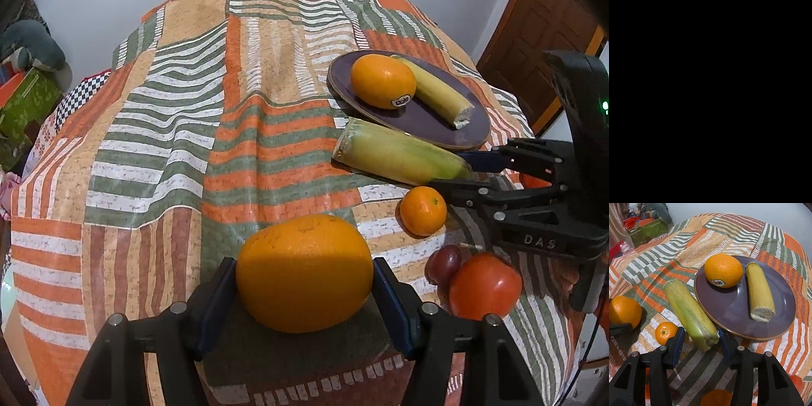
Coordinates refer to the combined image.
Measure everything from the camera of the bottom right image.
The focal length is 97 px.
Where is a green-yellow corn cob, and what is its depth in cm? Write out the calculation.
Position in the image: (689, 312)
Edges: (679, 321), (700, 306)
Apparent size = sqrt((700 - 679)**2 + (321 - 306)**2) = 26 px
True size ~ 3.2 cm
Distance from the camera = focal length * true size / apparent size = 97 * 3.2 / 26 = 11.9 cm
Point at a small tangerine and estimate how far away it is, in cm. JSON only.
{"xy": [665, 331], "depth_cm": 11.0}
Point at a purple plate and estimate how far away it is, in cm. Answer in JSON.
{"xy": [736, 315], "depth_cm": 12.5}
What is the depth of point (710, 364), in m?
0.105
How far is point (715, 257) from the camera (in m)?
0.140
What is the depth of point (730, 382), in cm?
8.7
